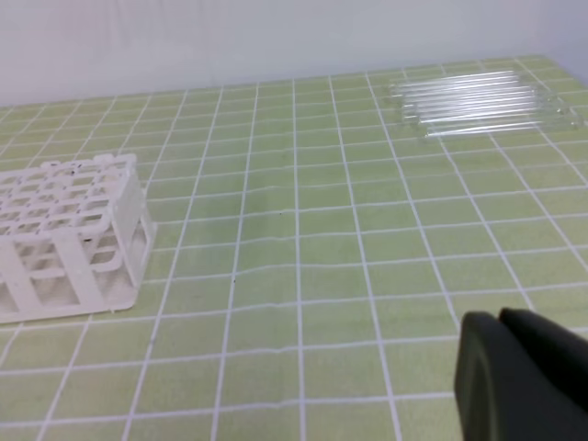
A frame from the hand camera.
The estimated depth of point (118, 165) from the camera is 42.0 centimetres.
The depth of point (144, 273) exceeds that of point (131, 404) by 10.0 centimetres.
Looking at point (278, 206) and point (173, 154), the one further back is point (173, 154).
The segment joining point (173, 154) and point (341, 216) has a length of 21.7 centimetres.
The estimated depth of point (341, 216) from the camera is 44.9 centimetres.
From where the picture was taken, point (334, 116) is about 62.0 centimetres away.
